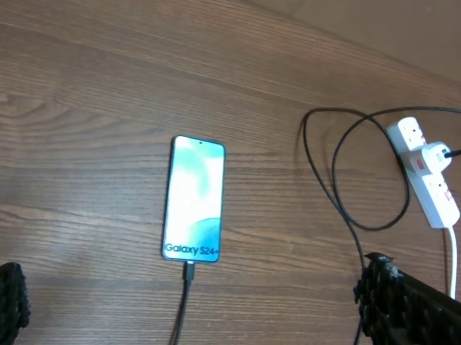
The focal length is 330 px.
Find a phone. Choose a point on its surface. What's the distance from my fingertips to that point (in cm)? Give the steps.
Where the fingertips would meet: at (179, 280), depth ≈ 9.5 cm
Phone: at (196, 171), depth ≈ 42.7 cm
Forward = object depth - fingertip depth = 42.7 - 9.5 = 33.2 cm
Right of the fingertips ≈ 1.9 cm
Down from the fingertips ≈ -2.6 cm
Straight-line distance = sqrt(forward^2 + right^2 + down^2) = sqrt(33.2^2 + 1.9^2 + (-2.6)^2) = 33.4 cm
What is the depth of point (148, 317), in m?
0.373
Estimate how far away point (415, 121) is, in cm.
59.8
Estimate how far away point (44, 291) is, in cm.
34.0
